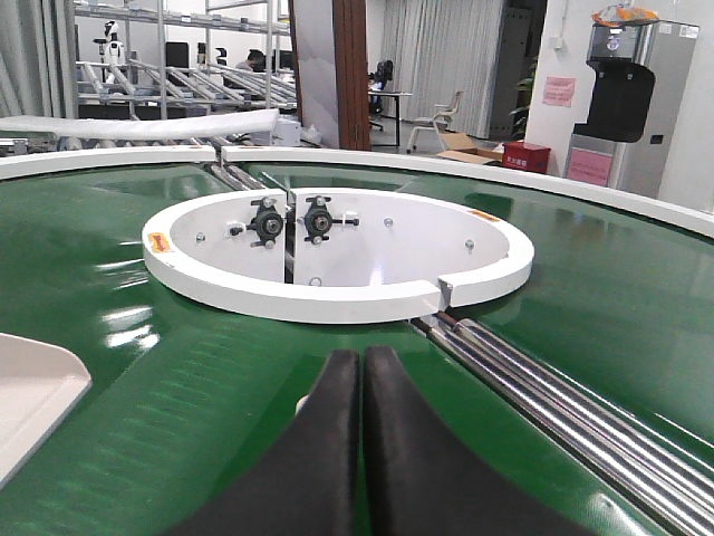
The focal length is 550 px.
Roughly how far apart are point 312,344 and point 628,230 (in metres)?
0.88

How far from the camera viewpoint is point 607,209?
1.39 m

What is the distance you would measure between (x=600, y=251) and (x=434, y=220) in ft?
1.06

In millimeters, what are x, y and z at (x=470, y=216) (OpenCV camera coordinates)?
(223, -63, 1094)

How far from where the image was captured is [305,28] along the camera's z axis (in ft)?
7.38

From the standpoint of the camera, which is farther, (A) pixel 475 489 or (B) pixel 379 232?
(B) pixel 379 232

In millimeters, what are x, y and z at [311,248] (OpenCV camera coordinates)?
(-100, 1, 1201)

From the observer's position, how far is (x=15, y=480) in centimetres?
40.9

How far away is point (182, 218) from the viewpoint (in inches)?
36.85

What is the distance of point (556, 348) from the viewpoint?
2.222ft

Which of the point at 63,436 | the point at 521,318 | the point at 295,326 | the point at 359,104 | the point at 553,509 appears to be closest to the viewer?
the point at 553,509

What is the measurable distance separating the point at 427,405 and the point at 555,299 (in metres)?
0.78

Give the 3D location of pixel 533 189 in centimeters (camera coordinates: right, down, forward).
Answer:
(50.0, -16.7, 157.0)

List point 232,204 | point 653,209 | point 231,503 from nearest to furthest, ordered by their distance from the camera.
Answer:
1. point 231,503
2. point 232,204
3. point 653,209

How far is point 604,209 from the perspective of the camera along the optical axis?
1396mm

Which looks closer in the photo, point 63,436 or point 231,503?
point 231,503

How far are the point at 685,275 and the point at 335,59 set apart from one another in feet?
4.78

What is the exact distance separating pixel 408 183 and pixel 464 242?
475 mm

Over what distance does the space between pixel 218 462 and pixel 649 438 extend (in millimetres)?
392

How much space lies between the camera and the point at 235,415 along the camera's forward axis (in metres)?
0.50

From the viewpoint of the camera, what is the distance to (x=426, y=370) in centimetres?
59.9

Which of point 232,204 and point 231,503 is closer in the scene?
point 231,503

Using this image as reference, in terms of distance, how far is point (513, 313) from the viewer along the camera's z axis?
0.77 m
